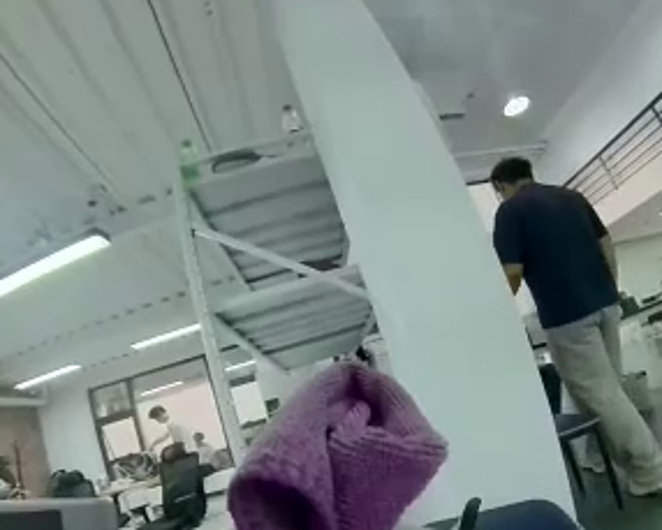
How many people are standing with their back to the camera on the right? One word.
One
Give me the range from the camera to the spot at (376, 269). (in mm) A rough figure will do. Tell me briefly.
Roughly 750 mm.
How far does the spot at (394, 447) lie from the point of view of this shot, in mm? A rough figure will do. Tell me briefly.
Approximately 71 mm.
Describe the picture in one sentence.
A tilted view of a bright, white-walled workspace shows a folded purple knitted cloth up close, with a metal shelf, a pillar, office chairs and a few people behind it.
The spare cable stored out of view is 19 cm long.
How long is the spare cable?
19 cm long
What's the camera depth reading for the cloth at (327, 512), in mm? A rough figure will do. Tell me briefly.
Roughly 63 mm.
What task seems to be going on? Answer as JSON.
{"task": "handling a purple cloth"}
